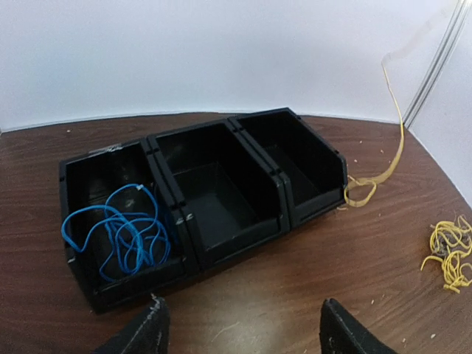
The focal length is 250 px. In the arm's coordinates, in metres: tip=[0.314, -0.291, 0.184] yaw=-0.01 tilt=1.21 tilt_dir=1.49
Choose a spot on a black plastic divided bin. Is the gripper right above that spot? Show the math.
Black plastic divided bin: pixel (230, 199)
Going straight down, the gripper lands at: (215, 352)
Offset right in the picture ≈ 0.007 m
Offset up in the picture ≈ 0.206 m
Picture right, in the arm's axes = (cos(yaw), sin(yaw)) = (cos(-0.01), sin(-0.01)) = (1.000, -0.010)
Picture up, in the arm's axes = (-sin(yaw), cos(yaw)) = (0.010, 1.000)
Move = offset right · picture right + offset up · picture up = 0.007 · (1.000, -0.010) + 0.206 · (0.010, 1.000) = (0.009, 0.206) m
Target = tip + move = (0.314, -0.291) + (0.009, 0.206) = (0.323, -0.085) m
Distance to move = √(0.009² + 0.206²) = 0.206 m
Lined up (within 0.02 m)? 0.206 ≥ 0.02, so no
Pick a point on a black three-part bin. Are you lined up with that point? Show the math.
Black three-part bin: pixel (237, 181)
Going straight down, the gripper lands at: (215, 352)
Offset right in the picture ≈ 0.014 m
Offset up in the picture ≈ 0.231 m
Picture right, in the arm's axes = (cos(yaw), sin(yaw)) = (cos(-0.01), sin(-0.01)) = (1.000, -0.010)
Picture up, in the arm's axes = (-sin(yaw), cos(yaw)) = (0.010, 1.000)
Move = offset right · picture right + offset up · picture up = 0.014 · (1.000, -0.010) + 0.231 · (0.010, 1.000) = (0.016, 0.231) m
Target = tip + move = (0.314, -0.291) + (0.016, 0.231) = (0.330, -0.060) m
Distance to move = √(0.016² + 0.231²) = 0.232 m
Lined up (within 0.02 m)? 0.232 ≥ 0.02, so no
